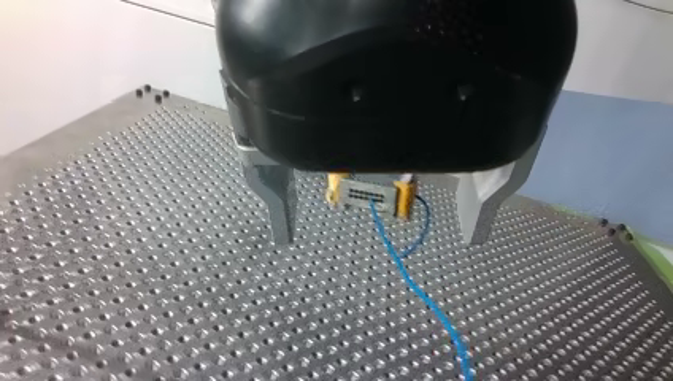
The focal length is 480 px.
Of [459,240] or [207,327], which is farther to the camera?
[459,240]

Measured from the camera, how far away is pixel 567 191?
1.052 metres

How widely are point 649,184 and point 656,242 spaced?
0.941 ft

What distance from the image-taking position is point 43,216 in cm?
44.1

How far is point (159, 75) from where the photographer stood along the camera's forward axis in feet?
3.892

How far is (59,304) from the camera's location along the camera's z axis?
360 mm

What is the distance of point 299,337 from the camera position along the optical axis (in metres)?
0.394

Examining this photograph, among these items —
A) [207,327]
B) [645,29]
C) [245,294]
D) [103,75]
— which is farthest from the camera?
[103,75]

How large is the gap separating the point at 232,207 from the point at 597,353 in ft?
1.339

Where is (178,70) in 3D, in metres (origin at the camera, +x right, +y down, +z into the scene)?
(-0.390, -0.314, 1.166)

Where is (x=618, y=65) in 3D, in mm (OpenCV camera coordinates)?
(628, -306, 1096)

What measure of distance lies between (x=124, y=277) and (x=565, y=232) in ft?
2.008

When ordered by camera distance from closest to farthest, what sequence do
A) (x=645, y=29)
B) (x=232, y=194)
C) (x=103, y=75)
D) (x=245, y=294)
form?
(x=245, y=294) < (x=232, y=194) < (x=645, y=29) < (x=103, y=75)

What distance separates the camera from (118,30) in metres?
1.171

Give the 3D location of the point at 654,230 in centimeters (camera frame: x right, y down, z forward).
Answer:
(60.1, 5.7, 92.7)

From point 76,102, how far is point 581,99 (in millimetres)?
1284

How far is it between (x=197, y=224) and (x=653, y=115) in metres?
1.046

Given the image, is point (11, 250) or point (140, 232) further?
point (140, 232)

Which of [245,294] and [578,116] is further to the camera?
[578,116]

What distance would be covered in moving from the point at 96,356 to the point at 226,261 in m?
0.146

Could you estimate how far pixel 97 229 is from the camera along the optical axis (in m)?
0.449

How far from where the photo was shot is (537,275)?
0.588 metres

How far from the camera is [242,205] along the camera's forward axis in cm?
54.8
